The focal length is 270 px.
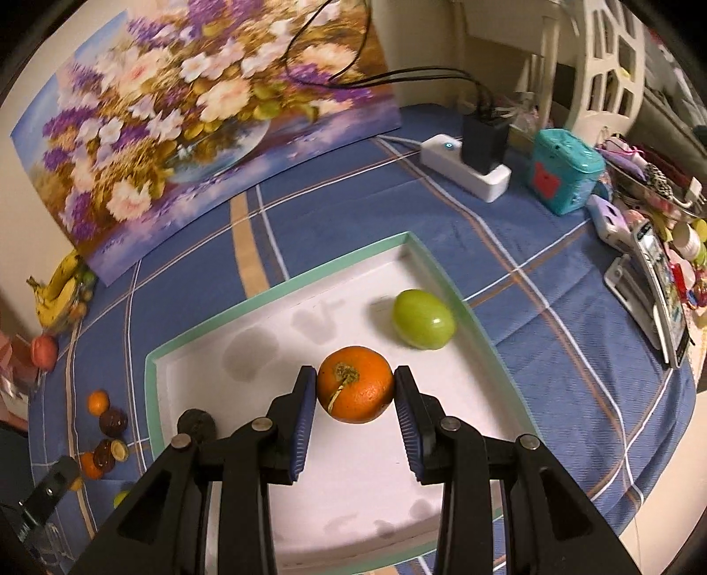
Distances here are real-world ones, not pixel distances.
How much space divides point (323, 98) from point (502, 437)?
1.453 feet

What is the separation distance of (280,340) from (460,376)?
15.3cm

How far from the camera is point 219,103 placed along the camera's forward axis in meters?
0.258

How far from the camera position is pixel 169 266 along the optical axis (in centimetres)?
31.6

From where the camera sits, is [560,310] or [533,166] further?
[533,166]

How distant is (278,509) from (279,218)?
0.301m

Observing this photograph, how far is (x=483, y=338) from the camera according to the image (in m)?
0.175

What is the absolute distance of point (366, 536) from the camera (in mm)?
144

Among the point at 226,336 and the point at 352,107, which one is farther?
the point at 352,107

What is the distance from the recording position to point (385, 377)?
0.112m

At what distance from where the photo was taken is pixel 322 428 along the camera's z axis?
0.191 m

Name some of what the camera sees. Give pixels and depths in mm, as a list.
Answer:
- orange (355, 383): 107 mm
- white tray (282, 287): 228 mm

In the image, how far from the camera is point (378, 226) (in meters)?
0.273

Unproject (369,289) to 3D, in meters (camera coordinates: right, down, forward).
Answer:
(0.016, -0.013, 0.241)

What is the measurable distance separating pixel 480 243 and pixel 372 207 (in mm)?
124

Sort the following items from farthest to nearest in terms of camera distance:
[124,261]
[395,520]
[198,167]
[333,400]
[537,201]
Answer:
[124,261] → [198,167] → [537,201] → [395,520] → [333,400]

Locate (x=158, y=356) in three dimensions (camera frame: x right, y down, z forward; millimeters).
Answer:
(-199, 54, 224)

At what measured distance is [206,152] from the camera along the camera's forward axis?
11.73 inches
